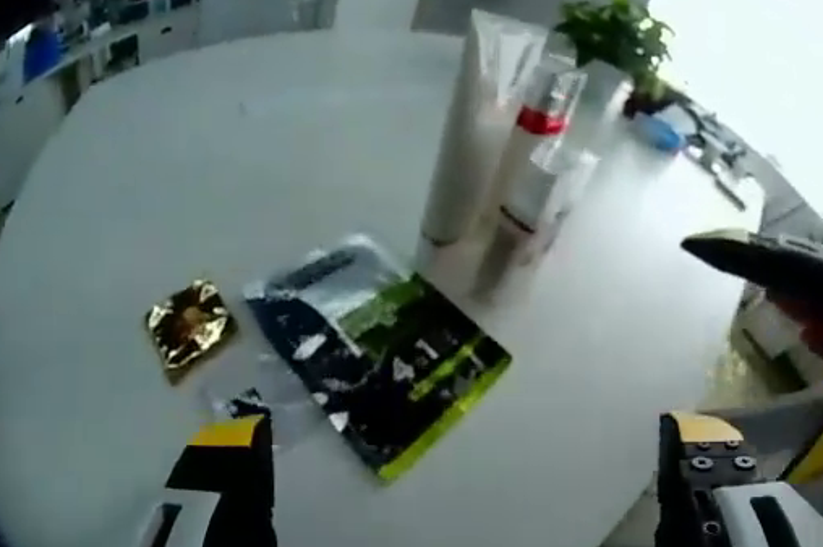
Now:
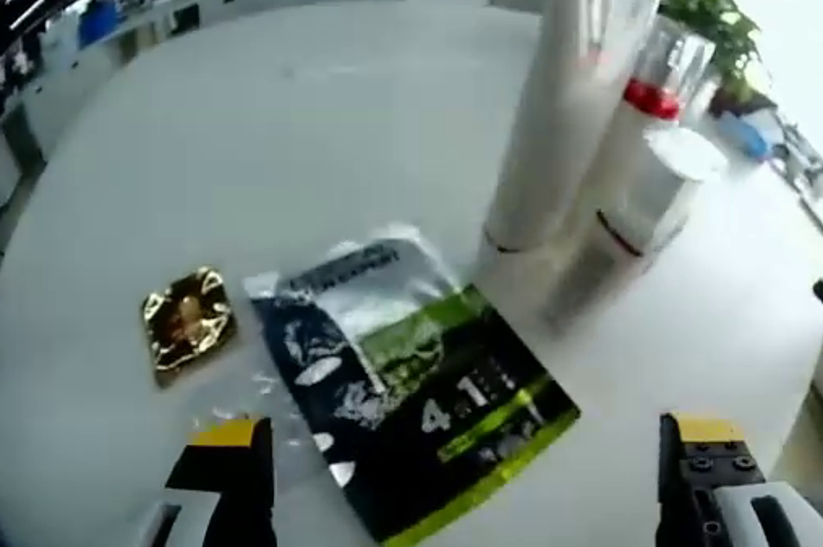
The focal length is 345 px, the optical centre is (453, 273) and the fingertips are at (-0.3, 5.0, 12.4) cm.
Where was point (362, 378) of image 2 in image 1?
[344, 348]
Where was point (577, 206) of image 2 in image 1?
[488, 205]
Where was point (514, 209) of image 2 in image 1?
[443, 212]
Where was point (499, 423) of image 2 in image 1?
[451, 370]
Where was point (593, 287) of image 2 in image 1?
[507, 260]
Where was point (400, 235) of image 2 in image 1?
[357, 242]
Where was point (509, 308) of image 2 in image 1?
[447, 285]
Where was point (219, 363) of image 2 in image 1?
[225, 354]
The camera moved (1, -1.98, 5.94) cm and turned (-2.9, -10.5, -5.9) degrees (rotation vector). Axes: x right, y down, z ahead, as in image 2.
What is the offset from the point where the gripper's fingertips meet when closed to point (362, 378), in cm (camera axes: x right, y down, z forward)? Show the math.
Same point in image 1: (344, 348)
Lens distortion: small
With the camera's turn undone = (344, 348) rotated by (2.9, 10.5, 5.9) degrees = (405, 319)
Parallax in y = 319 - 378 = -59 px
Pixels from centre = 319 - 273 = 46 px
Depth = (focal length * move down - pixels from centre * move ahead) / parallax = (345 * (-1.98) - 46 * 5.94) / (-59) = (-683.1 - 273.24) / (-59) = -956.34 / (-59) = 16.2 cm
Right of the camera: about -4.5 cm
Down from the camera: about 5.2 cm
From the fingertips = (right, down, depth) - fingertips = (-4.5, 5.2, 16.2) - (-0.3, 5.0, 12.4) = (-4.2, 0.2, 3.8) cm
If I closed now, would that point be between the fingertips? no
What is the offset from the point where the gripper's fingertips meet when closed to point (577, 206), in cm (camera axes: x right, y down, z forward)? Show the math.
Same point in image 1: (488, 205)
Lens distortion: too large to triangulate
Depth by eye: about 18.0 cm
Right of the camera: about 6.9 cm
Down from the camera: about -3.7 cm
From the fingertips = (right, down, depth) - fingertips = (6.9, -3.7, 18.0) - (-0.3, 5.0, 12.4) = (7.2, -8.7, 5.6) cm
If I closed now, would that point be between the fingertips? no
